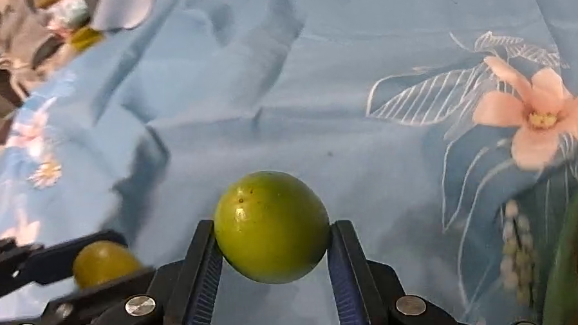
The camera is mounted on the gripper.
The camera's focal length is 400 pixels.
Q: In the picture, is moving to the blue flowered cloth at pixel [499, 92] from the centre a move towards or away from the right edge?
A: towards
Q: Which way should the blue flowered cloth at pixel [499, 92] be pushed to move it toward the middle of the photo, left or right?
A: left
